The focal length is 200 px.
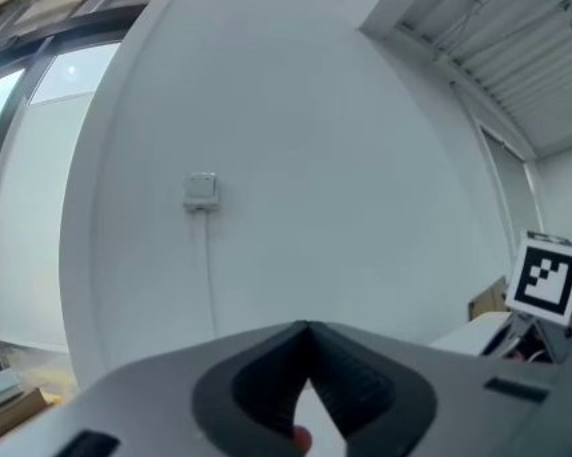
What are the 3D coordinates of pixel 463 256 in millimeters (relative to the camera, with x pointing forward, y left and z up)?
(788, -888, -151)

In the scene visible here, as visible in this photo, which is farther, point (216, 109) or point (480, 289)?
point (480, 289)

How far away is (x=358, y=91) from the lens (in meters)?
0.776

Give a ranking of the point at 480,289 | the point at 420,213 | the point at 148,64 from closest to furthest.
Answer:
the point at 148,64 < the point at 420,213 < the point at 480,289

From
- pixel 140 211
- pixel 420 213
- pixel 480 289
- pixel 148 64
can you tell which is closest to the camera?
pixel 140 211

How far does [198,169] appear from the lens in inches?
20.12

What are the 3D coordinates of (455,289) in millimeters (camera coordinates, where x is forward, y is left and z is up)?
(725, -775, -295)

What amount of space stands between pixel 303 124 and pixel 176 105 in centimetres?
41.0

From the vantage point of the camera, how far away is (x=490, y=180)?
1123 mm

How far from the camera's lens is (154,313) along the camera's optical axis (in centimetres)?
41.4

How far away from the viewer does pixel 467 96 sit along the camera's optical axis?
1431mm

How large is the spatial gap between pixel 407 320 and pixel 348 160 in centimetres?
61.7

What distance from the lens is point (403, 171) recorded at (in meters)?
0.749

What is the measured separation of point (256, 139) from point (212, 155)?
140 millimetres

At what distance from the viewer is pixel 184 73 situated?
54.6 centimetres

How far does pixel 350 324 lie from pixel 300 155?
0.538 meters

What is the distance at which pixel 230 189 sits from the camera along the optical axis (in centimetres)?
52.6

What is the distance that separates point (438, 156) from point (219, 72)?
111.9 centimetres

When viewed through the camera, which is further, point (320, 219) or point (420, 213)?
point (420, 213)

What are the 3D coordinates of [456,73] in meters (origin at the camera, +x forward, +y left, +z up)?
(1.268, -1.663, 1.564)

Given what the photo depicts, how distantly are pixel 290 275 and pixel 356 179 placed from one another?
40.0 cm

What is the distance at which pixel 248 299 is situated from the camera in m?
0.483

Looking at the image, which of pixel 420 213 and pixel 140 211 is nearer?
pixel 140 211
